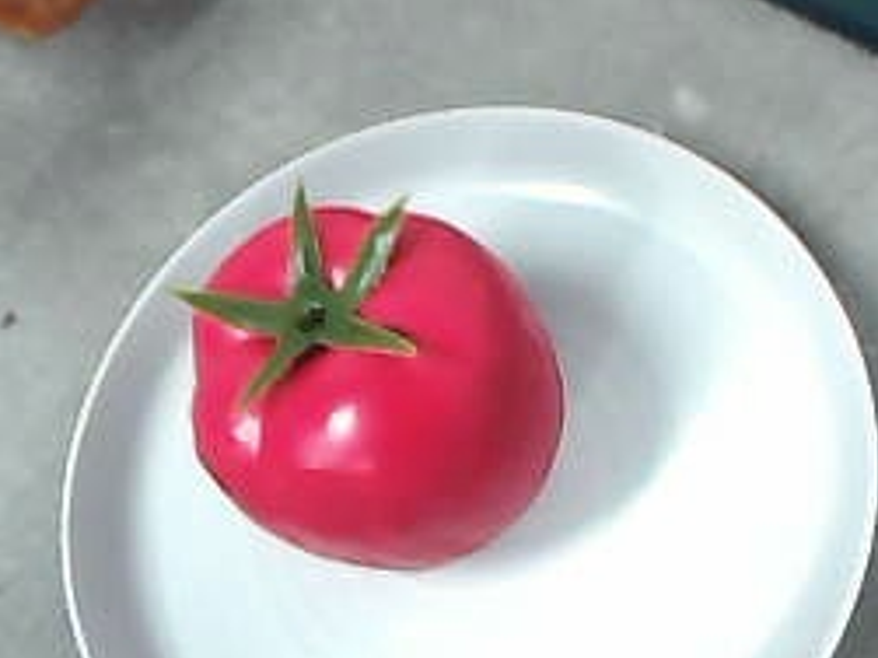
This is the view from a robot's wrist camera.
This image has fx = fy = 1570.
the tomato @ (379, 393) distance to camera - 31.1 cm
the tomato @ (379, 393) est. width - 7.3 cm
